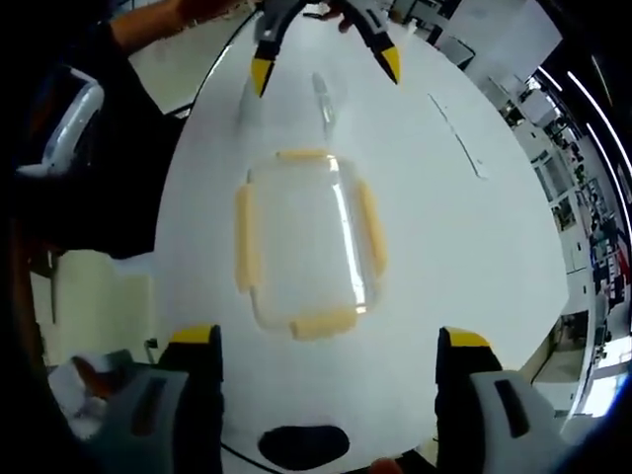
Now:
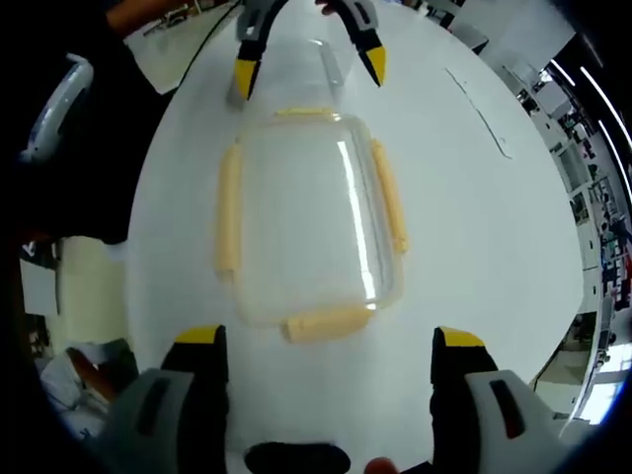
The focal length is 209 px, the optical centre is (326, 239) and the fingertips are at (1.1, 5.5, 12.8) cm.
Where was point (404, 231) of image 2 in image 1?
[384, 253]
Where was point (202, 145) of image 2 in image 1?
[217, 177]
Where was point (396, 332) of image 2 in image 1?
[378, 331]
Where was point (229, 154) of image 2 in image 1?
[243, 192]
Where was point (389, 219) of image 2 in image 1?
[371, 244]
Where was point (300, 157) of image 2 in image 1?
[301, 195]
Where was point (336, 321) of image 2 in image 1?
[332, 322]
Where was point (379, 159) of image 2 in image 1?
[364, 196]
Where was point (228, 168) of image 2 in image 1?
[244, 205]
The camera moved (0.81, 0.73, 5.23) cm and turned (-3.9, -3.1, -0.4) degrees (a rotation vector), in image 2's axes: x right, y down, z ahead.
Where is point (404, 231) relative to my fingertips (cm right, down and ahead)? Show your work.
In image 1: (384, 253)
Lens distortion: small
With the camera's turn undone = (384, 253) rotated by (3.9, 3.1, 0.4) degrees = (396, 239)
Parallax in x = 396 − 404 = -8 px, too small to triangulate
Depth by eye ≈ 17.3 cm
Right of the camera ≈ 6.8 cm
Down from the camera ≈ -0.7 cm
Offset = (right, down, depth) − fingertips = (6.8, -0.7, 17.3) − (1.1, 5.5, 12.8) = (5.7, -6.2, 4.5) cm
Is that point where the fingertips would close? no
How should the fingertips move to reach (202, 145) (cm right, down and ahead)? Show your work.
In image 1: (217, 177)
Lens distortion: too large to triangulate
Depth by eye ≈ 17.6 cm
Right of the camera ≈ -13.1 cm
Down from the camera ≈ -10.0 cm
Offset = (right, down, depth) − fingertips = (-13.1, -10.0, 17.6) − (1.1, 5.5, 12.8) = (-14.2, -15.5, 4.8) cm
Is that point where the fingertips would close? no
